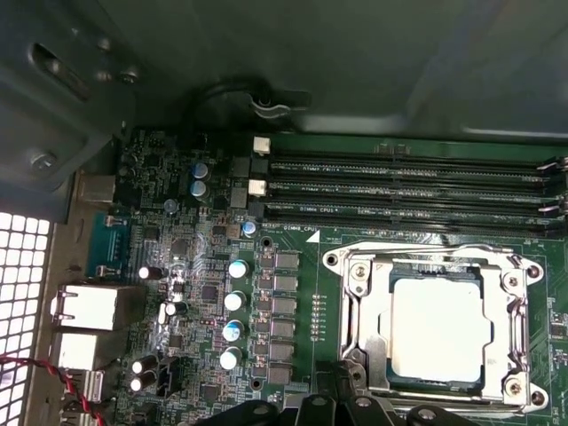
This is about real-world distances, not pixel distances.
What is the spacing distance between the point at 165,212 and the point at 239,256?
44 millimetres

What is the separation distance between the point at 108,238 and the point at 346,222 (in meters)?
0.117

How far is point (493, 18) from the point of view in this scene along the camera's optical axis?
98 millimetres

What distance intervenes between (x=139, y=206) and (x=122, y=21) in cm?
9.3

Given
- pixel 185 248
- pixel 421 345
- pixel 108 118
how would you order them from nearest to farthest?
pixel 108 118
pixel 421 345
pixel 185 248

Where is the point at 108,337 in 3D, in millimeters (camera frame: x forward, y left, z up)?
(154, 77, -53)

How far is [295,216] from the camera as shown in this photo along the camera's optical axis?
0.570 feet

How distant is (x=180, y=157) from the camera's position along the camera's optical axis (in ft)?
0.602

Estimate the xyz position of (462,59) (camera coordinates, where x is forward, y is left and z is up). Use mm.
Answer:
(117, -60, 53)

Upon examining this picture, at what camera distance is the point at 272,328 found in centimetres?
16.3

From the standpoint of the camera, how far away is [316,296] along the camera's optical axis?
168mm

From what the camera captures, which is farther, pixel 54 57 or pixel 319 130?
pixel 319 130

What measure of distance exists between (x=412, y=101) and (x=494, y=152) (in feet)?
0.189

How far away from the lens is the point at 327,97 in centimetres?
15.2

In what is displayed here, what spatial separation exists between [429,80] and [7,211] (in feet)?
0.523

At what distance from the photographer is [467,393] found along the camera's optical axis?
15.4cm

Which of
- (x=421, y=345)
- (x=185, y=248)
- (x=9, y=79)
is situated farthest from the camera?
(x=185, y=248)

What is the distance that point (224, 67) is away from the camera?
13.4cm

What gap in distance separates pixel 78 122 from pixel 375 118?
0.124 meters

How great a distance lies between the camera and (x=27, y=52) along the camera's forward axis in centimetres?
9.3

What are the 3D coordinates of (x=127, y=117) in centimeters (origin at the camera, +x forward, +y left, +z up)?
(14.4, 6.5, 4.1)

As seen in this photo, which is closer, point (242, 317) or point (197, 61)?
point (197, 61)

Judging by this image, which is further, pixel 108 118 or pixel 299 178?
pixel 299 178
